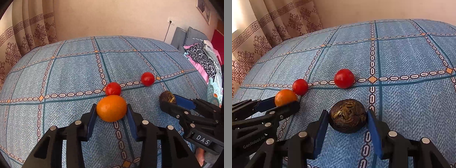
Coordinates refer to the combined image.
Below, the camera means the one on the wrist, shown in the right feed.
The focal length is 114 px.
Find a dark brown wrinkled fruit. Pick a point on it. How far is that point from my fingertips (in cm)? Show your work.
Where the fingertips would meet: pixel (348, 114), depth: about 12.9 cm
Dark brown wrinkled fruit: pixel (348, 118), depth: about 10.6 cm
Forward = object depth - fingertip depth = 10.6 - 12.9 = -2.3 cm
Right of the fingertips: about -0.1 cm
Down from the fingertips: about -0.2 cm
Straight-line distance = sqrt(forward^2 + right^2 + down^2) = sqrt((-2.3)^2 + (-0.1)^2 + (-0.2)^2) = 2.3 cm
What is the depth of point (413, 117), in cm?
10.9
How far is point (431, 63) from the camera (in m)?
0.145
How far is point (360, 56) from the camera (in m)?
0.204
